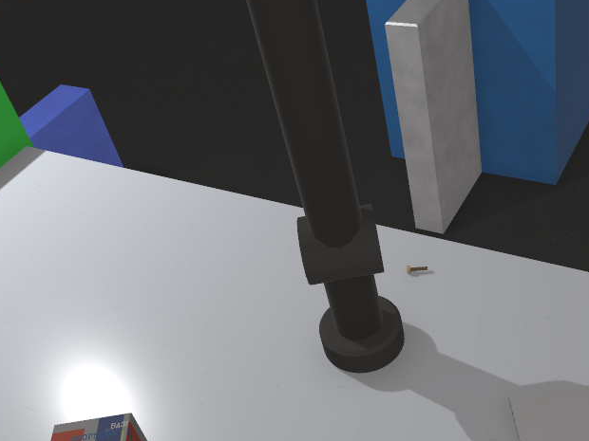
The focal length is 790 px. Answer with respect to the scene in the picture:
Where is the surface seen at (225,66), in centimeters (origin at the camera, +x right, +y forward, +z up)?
(-24.9, 286.8, 55.6)

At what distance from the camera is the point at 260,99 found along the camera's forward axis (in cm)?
264.3

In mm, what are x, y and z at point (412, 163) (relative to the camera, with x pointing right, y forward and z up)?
(276, 1855, 133)

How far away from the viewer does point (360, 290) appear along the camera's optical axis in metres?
0.781

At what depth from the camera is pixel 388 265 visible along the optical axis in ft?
3.116

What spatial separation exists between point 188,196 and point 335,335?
394mm

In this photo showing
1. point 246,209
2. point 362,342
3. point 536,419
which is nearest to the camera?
point 536,419

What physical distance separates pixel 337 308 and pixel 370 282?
0.149 ft

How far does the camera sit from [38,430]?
2.856ft

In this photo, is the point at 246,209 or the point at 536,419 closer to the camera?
the point at 536,419

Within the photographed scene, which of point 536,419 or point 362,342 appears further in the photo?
point 362,342

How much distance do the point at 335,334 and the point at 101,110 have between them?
217.2 centimetres

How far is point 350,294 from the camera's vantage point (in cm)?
78.1

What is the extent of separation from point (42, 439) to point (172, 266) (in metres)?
0.273

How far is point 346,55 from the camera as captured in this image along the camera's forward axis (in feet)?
8.999

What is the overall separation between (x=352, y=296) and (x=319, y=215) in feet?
0.361

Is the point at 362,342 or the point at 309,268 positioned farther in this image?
the point at 362,342

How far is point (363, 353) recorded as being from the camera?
81.3cm

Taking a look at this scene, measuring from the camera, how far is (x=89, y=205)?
1.179 m

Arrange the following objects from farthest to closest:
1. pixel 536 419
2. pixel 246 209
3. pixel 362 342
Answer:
pixel 246 209
pixel 362 342
pixel 536 419

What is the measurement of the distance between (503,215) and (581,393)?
1250 mm

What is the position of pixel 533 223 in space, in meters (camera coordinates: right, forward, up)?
(0.579, 1.925, -0.007)

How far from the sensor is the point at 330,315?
86.0cm
